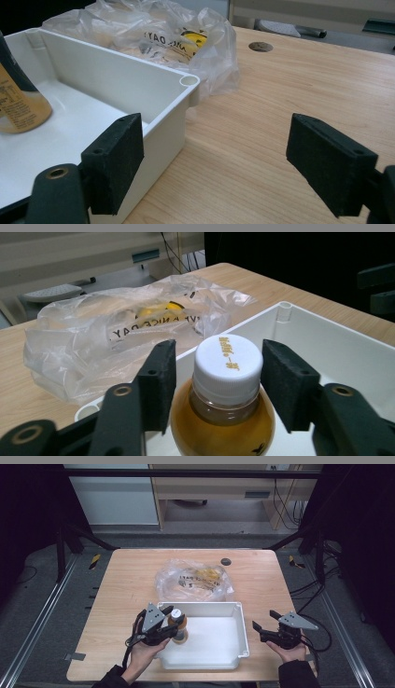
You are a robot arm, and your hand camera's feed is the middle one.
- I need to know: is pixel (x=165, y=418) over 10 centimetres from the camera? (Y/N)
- N.
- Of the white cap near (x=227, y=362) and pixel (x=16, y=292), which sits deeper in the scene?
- Pixel (x=16, y=292).
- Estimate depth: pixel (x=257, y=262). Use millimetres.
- 1426 millimetres.
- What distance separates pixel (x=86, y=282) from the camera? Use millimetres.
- 1967 millimetres.
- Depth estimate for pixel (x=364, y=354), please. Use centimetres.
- 23.8 centimetres.
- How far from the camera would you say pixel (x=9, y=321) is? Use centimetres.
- 116.9 centimetres.
